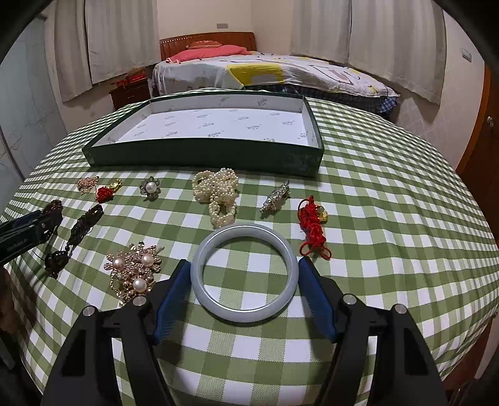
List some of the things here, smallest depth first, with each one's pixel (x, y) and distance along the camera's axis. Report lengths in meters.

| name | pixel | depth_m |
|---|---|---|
| pearl flower brooch | [132, 272] | 0.106 |
| red cord bracelet | [307, 216] | 0.136 |
| pearl flower brooch | [218, 189] | 0.146 |
| silver brooch | [283, 191] | 0.154 |
| pearl flower brooch | [149, 187] | 0.160 |
| rose gold brooch | [84, 185] | 0.185 |
| dark green box | [258, 132] | 0.245 |
| bed | [320, 79] | 0.623 |
| red pillow | [187, 55] | 1.442 |

